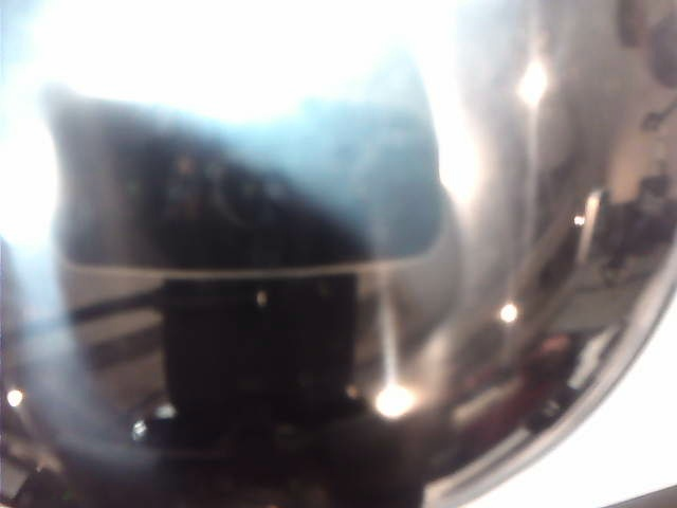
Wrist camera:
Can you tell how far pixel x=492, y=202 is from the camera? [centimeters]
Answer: 21.3 centimeters.
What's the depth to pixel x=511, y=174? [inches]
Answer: 8.2 inches.
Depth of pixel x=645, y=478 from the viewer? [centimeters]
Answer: 16.2 centimeters.
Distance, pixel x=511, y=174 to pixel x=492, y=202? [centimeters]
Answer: 1.4 centimeters.
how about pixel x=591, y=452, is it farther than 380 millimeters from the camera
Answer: No.
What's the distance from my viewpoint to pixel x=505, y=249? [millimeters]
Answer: 219 millimeters.
